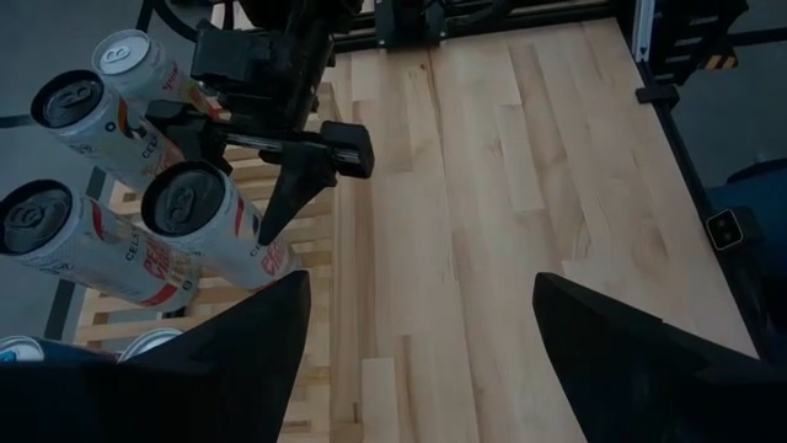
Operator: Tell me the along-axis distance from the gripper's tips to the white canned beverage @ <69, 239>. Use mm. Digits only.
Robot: 128
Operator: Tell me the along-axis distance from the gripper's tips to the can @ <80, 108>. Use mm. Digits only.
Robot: 205
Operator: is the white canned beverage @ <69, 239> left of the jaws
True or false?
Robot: True.
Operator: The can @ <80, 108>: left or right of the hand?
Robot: left
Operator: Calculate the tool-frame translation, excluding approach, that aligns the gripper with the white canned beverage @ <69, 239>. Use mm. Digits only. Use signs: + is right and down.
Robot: (-212, 35)
